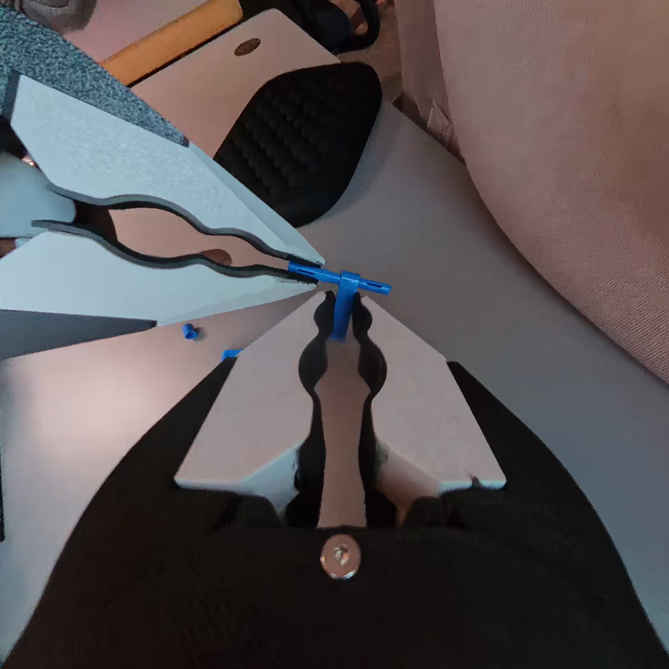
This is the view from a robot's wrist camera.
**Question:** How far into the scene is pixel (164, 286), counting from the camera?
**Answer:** 114 mm

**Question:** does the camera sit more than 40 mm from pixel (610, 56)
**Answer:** yes

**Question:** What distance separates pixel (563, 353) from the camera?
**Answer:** 153 mm

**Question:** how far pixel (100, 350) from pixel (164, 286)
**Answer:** 172 mm

